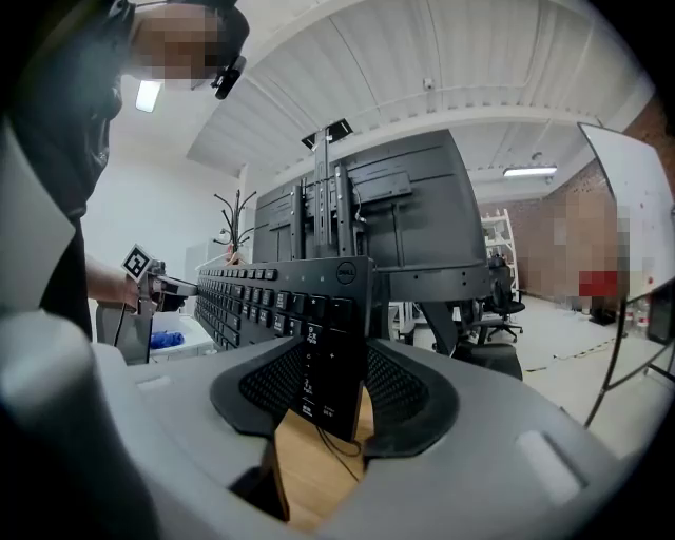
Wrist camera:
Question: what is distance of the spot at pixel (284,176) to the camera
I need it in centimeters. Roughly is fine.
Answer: Roughly 227 cm

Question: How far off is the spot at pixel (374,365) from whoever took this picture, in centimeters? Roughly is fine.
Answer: Roughly 8 cm

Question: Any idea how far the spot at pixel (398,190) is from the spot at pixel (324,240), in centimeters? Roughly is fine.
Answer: Roughly 30 cm

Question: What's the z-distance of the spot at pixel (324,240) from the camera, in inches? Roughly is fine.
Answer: Roughly 22 in

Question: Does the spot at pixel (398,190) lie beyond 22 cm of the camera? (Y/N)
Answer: Y

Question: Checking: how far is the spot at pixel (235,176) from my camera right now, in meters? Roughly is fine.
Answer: Roughly 1.92 m

